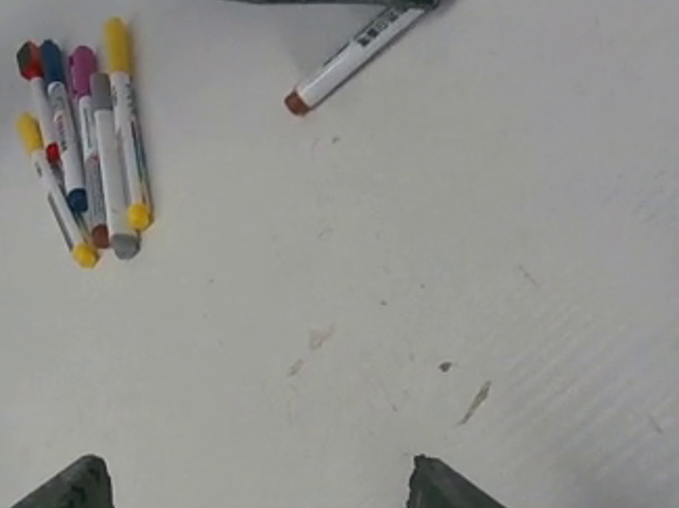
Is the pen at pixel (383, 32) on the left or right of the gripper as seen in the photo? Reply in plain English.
Right, that's it.

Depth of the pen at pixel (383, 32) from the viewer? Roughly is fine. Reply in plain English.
Somewhere near 301 millimeters.

